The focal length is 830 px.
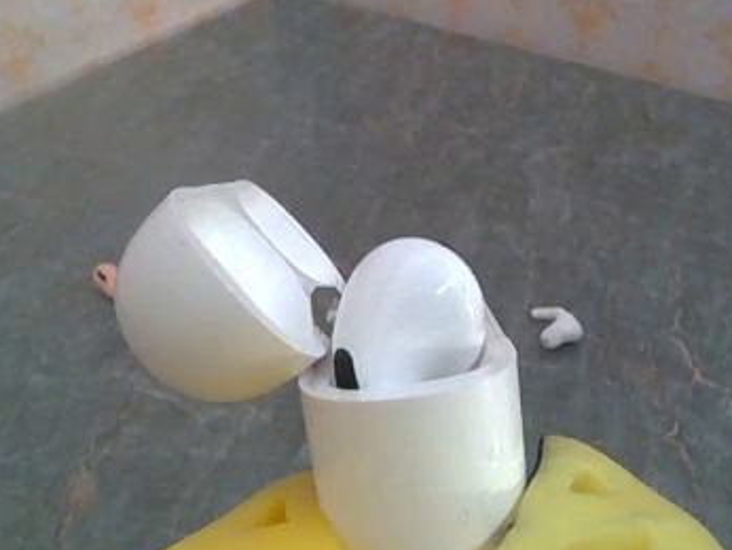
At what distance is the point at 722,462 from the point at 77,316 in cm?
35.0

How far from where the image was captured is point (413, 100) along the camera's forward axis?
685 millimetres

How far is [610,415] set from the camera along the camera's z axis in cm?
41.8

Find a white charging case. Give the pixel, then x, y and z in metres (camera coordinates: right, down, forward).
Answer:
(417, 464), at (0.004, 0.016, 0.072)

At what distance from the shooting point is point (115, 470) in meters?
0.399

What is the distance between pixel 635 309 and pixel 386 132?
0.833 ft

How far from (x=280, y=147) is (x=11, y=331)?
23.8 centimetres

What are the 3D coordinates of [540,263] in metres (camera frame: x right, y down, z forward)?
(0.108, -0.008, 0.512)

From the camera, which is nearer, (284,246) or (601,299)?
(284,246)

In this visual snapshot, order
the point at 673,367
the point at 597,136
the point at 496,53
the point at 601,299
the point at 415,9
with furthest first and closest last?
1. the point at 415,9
2. the point at 496,53
3. the point at 597,136
4. the point at 601,299
5. the point at 673,367

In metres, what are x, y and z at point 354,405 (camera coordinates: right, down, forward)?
(-0.001, 0.011, 0.072)

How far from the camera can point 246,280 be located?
0.073 metres

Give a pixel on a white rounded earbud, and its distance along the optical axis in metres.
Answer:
[407,316], 0.079 metres

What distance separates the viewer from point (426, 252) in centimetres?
8.0

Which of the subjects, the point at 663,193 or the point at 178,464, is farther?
the point at 663,193

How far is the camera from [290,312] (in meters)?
0.077

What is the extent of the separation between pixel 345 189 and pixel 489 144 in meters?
0.124

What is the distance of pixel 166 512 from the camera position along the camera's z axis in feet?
1.249

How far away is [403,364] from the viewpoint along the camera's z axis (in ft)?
0.258
